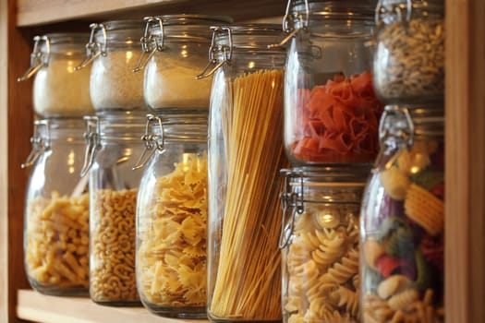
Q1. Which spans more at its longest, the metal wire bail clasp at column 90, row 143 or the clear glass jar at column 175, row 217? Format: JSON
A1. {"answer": "clear glass jar"}

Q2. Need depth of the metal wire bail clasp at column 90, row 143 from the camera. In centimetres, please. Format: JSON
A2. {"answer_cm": 165}

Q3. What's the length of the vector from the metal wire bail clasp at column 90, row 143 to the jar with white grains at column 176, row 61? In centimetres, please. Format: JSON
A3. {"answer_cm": 18}

